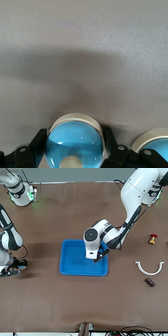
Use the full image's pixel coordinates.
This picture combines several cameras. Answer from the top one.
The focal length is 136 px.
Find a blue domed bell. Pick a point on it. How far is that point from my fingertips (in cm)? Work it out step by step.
Where the fingertips would meet: at (75, 133), depth ≈ 16.4 cm
Blue domed bell: at (74, 145), depth ≈ 11.7 cm
Forward = object depth − fingertip depth = 11.7 − 16.4 = -4.7 cm
Right of the fingertips ≈ 0.2 cm
Down from the fingertips ≈ -0.7 cm
Total distance = √(forward² + right² + down²) = √((-4.7)² + 0.2² + (-0.7)²) = 4.8 cm
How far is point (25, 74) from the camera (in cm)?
14.6
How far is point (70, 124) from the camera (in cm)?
12.8
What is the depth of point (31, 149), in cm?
11.7
